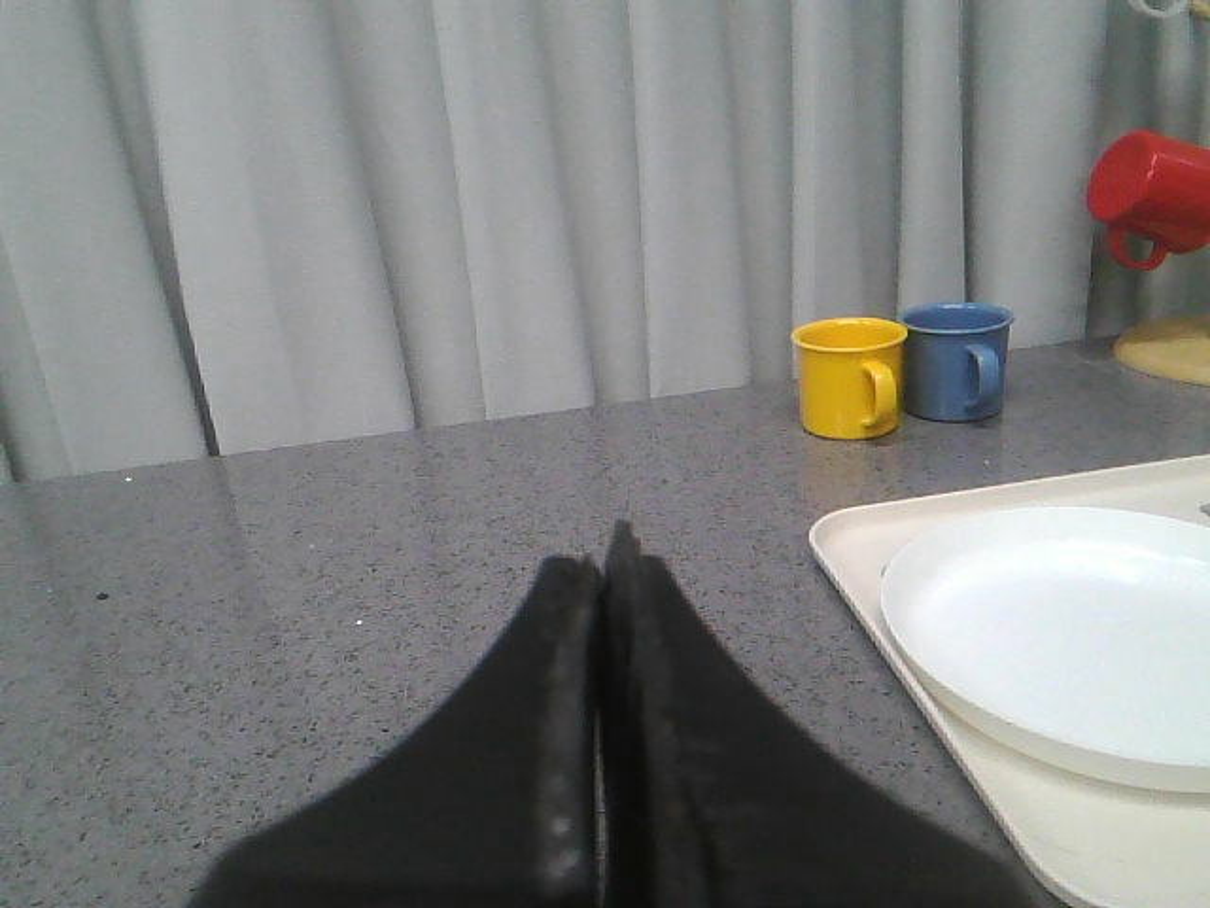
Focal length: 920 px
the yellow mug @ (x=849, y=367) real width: 0.069 meters.
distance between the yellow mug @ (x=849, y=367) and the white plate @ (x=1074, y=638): 0.255 meters.
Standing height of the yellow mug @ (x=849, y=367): 0.069 meters.
